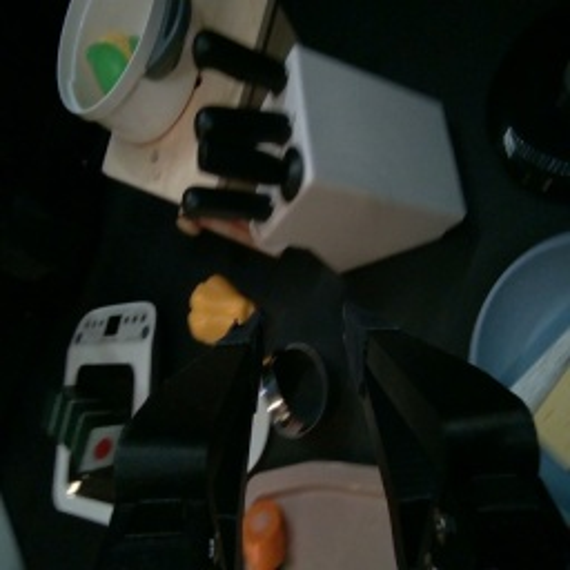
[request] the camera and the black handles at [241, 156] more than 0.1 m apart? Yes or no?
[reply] yes
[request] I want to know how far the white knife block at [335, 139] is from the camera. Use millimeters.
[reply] 210 mm
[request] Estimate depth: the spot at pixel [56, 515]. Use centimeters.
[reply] 48.1 cm
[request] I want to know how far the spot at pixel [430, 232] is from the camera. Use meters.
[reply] 0.274 m
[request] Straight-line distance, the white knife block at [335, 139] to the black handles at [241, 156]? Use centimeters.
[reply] 6.1 cm
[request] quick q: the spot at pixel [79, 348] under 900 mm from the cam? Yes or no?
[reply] yes
